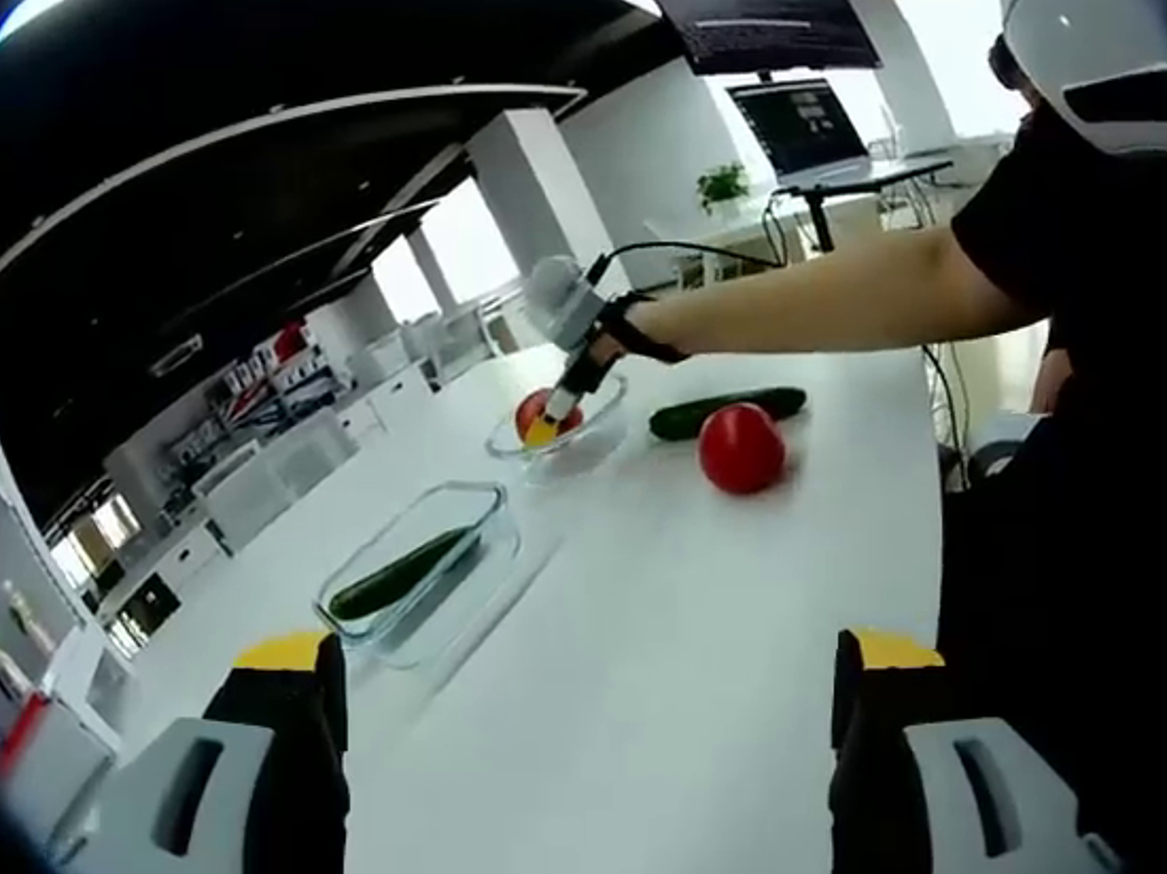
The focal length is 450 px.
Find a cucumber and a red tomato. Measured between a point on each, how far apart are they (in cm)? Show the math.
Cucumber: pixel (680, 421), depth: about 42.9 cm
Red tomato: pixel (739, 448), depth: about 31.1 cm
Offset in the image plane: about 2.8 cm
Depth offset = 42.9 - 31.1 = 11.8 cm
Total distance = sqrt(offset in the image plane^2 + depth offset^2) = sqrt(2.8^2 + 11.8^2) = 12.1 cm
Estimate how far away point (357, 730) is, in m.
0.246
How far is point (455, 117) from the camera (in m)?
3.406
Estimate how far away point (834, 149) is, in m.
0.742
